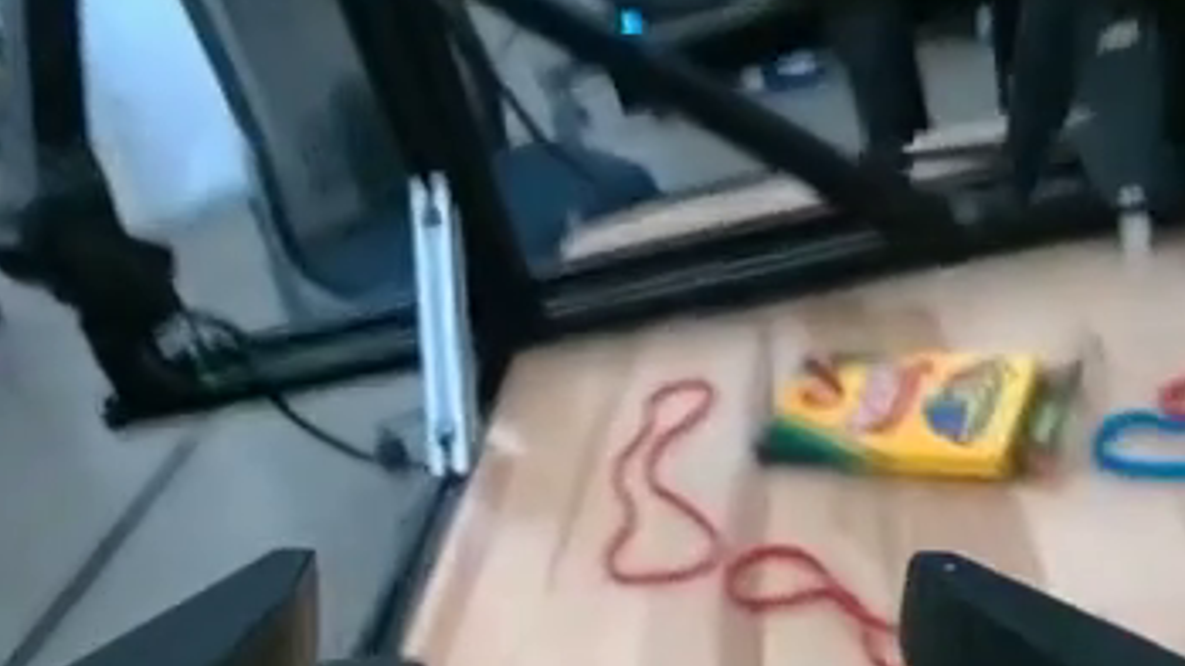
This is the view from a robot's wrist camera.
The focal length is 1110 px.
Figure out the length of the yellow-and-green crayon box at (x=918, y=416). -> 10 centimeters
